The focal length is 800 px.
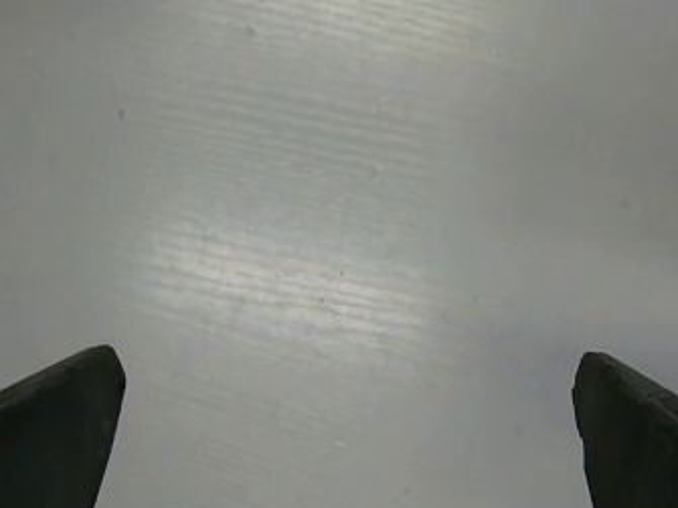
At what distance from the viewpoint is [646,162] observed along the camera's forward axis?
264 millimetres

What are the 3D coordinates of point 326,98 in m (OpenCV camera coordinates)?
(-0.004, -0.057, 0.295)

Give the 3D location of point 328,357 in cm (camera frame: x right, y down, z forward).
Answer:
(-0.4, 4.0, 31.1)

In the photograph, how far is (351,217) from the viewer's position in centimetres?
29.9

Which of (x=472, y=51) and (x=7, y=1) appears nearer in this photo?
(x=472, y=51)

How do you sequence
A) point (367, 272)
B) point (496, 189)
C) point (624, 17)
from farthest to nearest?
point (367, 272) > point (496, 189) > point (624, 17)

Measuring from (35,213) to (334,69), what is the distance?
14.6 centimetres

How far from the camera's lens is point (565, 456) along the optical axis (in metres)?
0.289

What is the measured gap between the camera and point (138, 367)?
33.9 cm

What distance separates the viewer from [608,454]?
0.414 ft

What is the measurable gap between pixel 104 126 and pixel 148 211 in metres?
0.039

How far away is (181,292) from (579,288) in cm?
15.7

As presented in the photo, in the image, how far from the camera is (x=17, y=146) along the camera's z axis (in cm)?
34.0

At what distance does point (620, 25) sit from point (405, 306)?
0.123m

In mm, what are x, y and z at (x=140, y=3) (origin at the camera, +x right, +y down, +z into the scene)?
(-77, -97, 312)

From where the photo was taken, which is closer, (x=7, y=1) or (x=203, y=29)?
(x=203, y=29)

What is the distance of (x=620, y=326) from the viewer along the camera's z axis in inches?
10.83

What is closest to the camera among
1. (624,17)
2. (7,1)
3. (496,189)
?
(624,17)

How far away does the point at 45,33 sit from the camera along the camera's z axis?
32.7 centimetres

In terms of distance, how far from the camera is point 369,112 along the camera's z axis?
29.1 centimetres

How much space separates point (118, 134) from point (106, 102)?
14 mm

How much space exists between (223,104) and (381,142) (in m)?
0.064

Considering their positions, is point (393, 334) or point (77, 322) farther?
point (77, 322)
